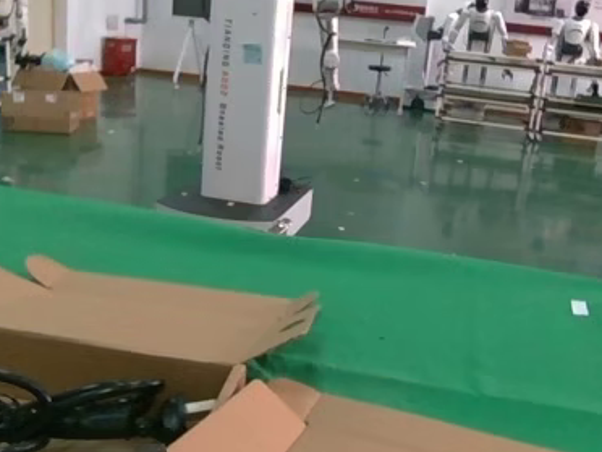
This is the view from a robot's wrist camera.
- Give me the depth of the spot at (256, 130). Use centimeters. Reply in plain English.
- The spot at (256, 130) appears at a camera distance of 255.7 centimeters.
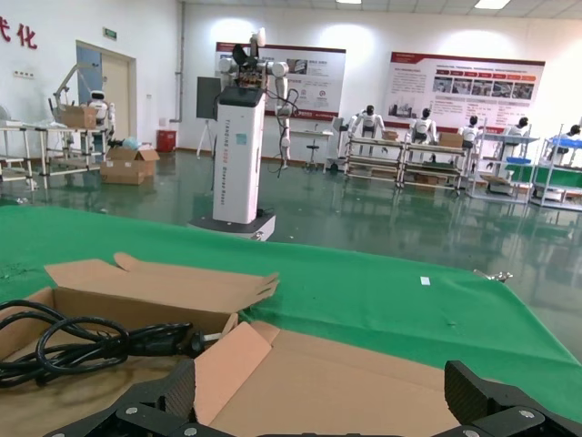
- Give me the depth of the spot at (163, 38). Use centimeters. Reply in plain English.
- The spot at (163, 38) appears at a camera distance of 659.5 centimeters.
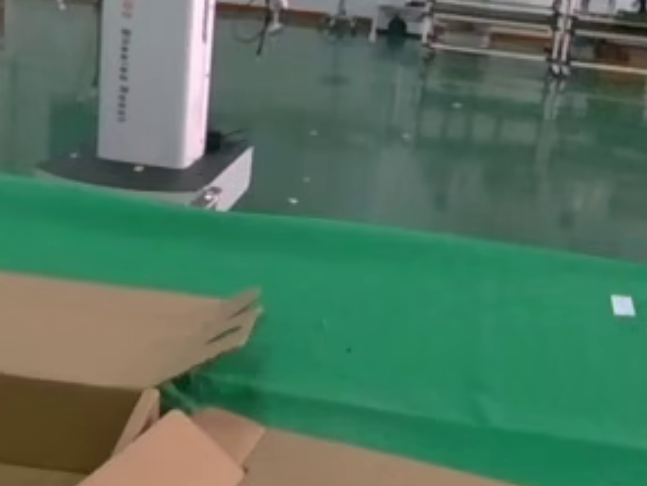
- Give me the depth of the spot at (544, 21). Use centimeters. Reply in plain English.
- The spot at (544, 21) appears at a camera distance of 592.8 centimeters.
